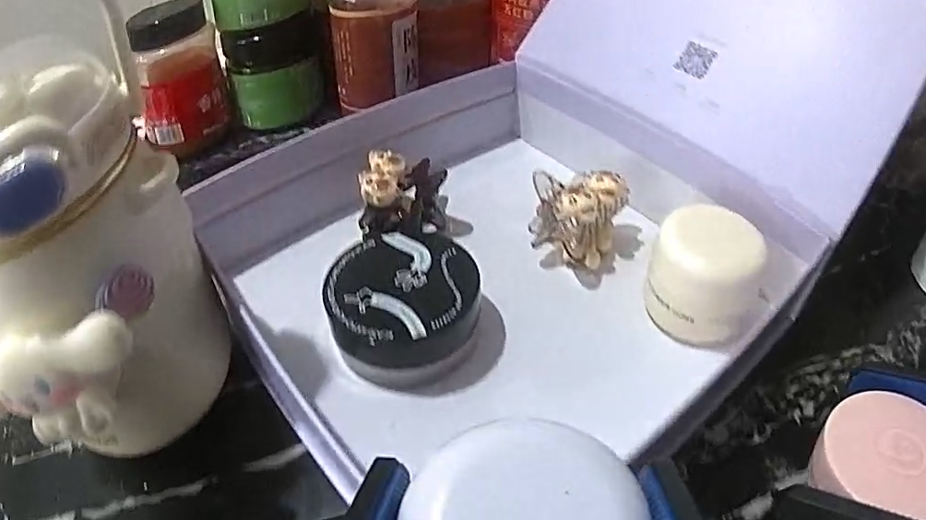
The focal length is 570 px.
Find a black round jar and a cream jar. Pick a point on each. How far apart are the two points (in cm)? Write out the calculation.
Black round jar: at (405, 300), depth ≈ 22.6 cm
Cream jar: at (706, 272), depth ≈ 22.9 cm
Gap in the image plane ≈ 12.5 cm
Depth gap = 22.9 - 22.6 = 0.3 cm
Distance = √(gap in the image plane² + depth gap²) = √(12.5² + 0.3²) = 12.5 cm
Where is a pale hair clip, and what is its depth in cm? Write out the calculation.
Position in the image: (579, 215)
Edges: (574, 269), (582, 172)
Span in pixels = √((582 - 574)² + (269 - 172)²) = 97 px
Physical span ≈ 4.9 cm
Depth = focal length × physical span / span in pixels = 570 × 4.9 / 97 = 28.8 cm
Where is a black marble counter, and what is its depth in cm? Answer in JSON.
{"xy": [110, 502], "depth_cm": 18.8}
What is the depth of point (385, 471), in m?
0.11
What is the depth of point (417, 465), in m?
0.21
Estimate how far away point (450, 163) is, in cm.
34.5
